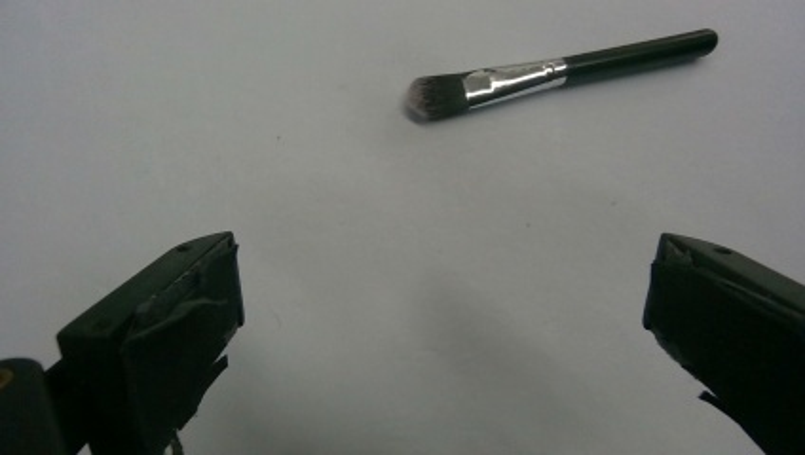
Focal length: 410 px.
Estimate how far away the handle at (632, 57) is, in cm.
18.9
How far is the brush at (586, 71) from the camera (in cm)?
18.6
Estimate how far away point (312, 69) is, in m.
0.193
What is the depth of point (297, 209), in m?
0.168
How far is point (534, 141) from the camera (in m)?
0.177
